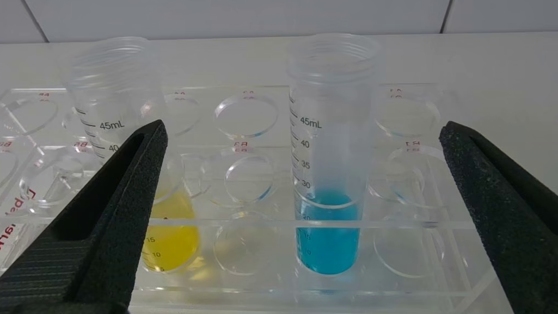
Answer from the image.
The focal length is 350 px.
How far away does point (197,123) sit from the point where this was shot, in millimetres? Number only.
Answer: 265
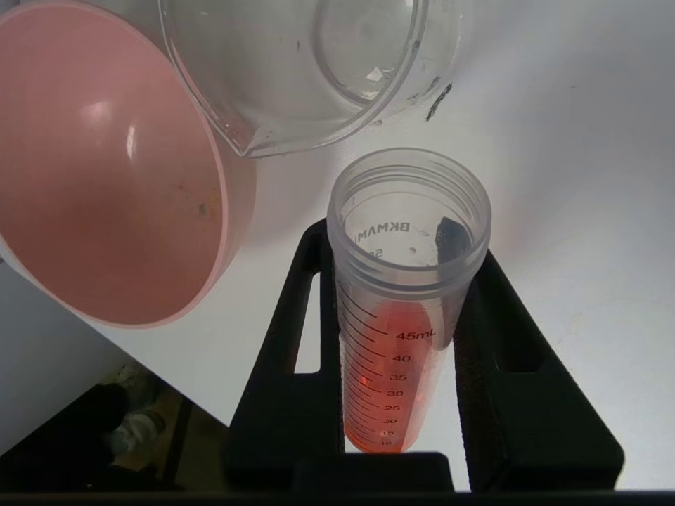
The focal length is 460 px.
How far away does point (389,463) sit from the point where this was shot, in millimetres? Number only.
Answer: 63
